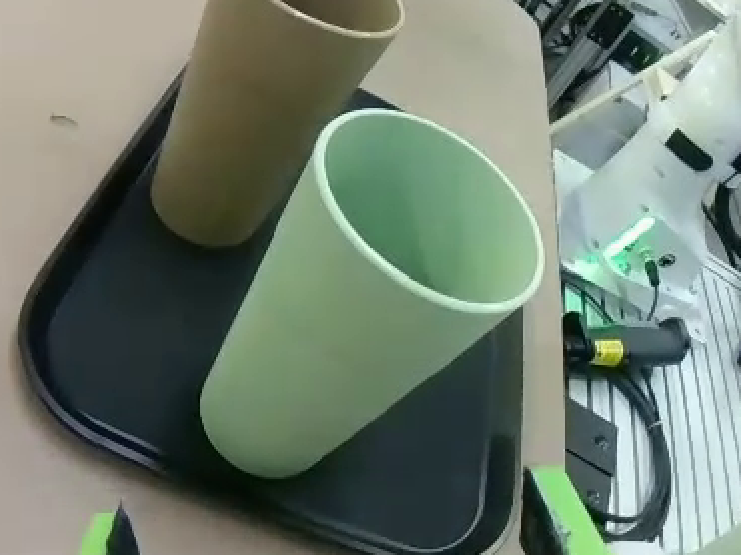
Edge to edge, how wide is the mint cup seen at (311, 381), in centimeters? 7.3 centimeters
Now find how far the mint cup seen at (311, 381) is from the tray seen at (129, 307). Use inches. 5.2 inches
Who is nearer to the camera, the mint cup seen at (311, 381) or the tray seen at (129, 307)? the mint cup
